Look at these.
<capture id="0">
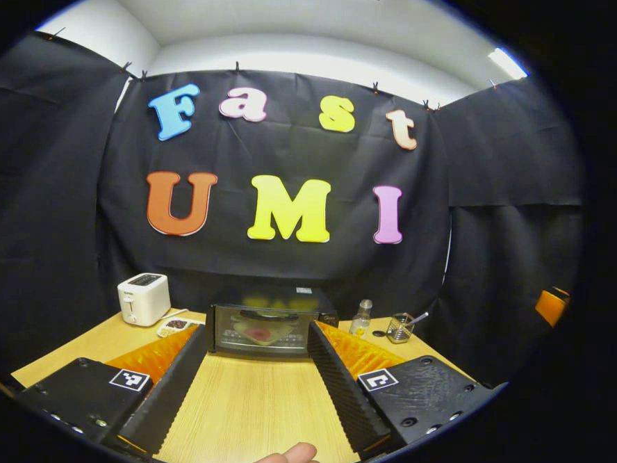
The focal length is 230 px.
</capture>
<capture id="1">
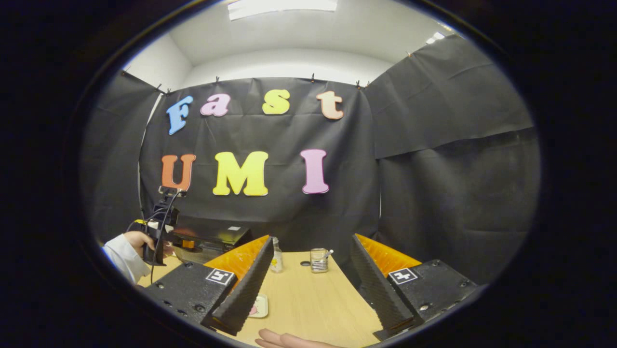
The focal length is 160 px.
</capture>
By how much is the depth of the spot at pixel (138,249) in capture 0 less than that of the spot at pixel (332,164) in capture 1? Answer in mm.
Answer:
270 mm
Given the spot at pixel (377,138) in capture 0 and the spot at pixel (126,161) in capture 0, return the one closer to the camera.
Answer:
the spot at pixel (126,161) in capture 0
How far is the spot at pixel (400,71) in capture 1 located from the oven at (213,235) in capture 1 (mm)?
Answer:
1514 mm
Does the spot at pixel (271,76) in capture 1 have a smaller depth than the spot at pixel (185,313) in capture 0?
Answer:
no
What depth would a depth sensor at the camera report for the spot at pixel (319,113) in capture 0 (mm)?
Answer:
938 mm
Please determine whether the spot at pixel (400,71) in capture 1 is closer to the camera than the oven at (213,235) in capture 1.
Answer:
no
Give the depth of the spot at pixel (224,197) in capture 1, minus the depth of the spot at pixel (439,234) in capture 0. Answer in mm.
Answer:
-137 mm
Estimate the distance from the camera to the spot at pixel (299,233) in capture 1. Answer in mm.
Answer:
905 mm
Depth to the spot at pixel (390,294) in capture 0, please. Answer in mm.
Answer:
966 mm
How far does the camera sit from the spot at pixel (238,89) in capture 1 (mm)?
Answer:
931 mm
